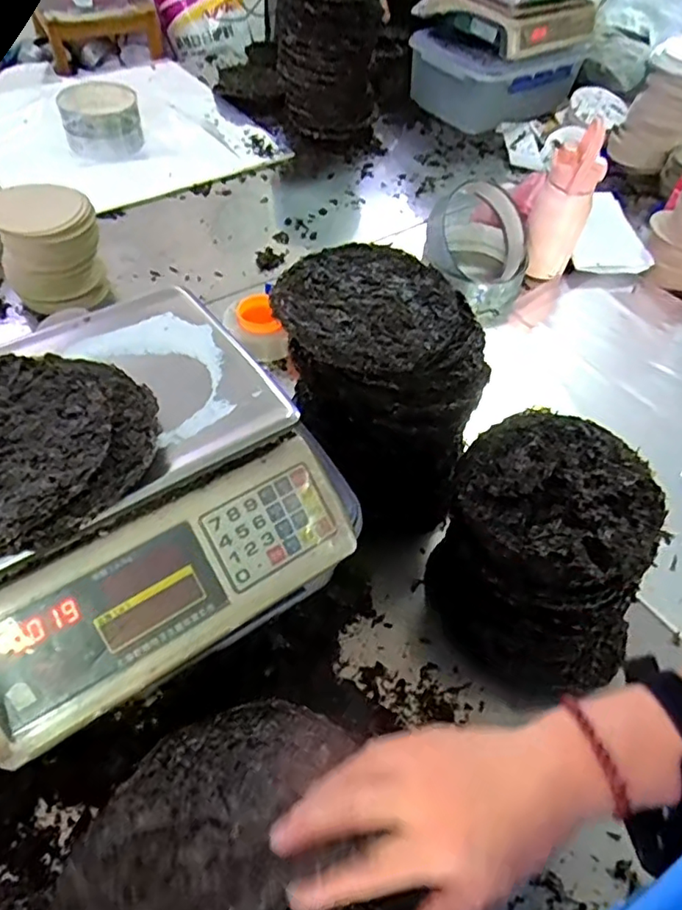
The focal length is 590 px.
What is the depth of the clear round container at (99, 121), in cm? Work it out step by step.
Endpoints: (61, 119), (140, 119)
Actual size ≈ 18.8 cm
Size in the image = 140 - 61 = 79 px
Depth = focal length · actual size / size in the image = 590 · 18.8 / 79 = 140.4 cm
